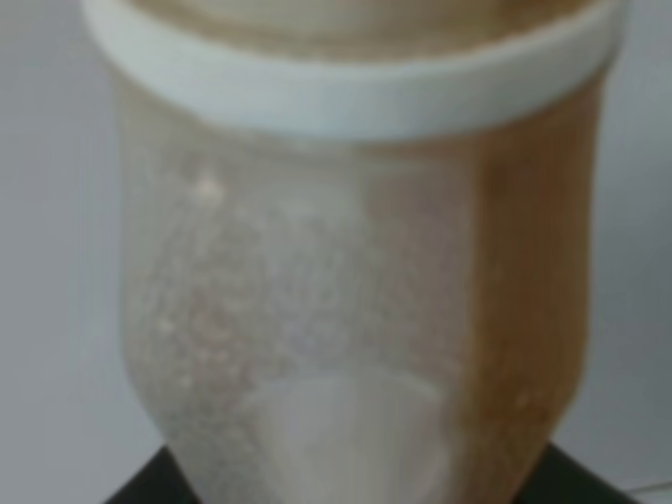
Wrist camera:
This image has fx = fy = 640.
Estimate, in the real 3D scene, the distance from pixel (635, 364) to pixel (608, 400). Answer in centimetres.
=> 1.7 centimetres
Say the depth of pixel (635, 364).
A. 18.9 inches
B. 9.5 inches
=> B
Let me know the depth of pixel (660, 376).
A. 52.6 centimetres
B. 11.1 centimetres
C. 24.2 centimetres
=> C
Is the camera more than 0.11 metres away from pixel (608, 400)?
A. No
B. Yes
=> B
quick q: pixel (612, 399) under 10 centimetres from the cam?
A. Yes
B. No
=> B
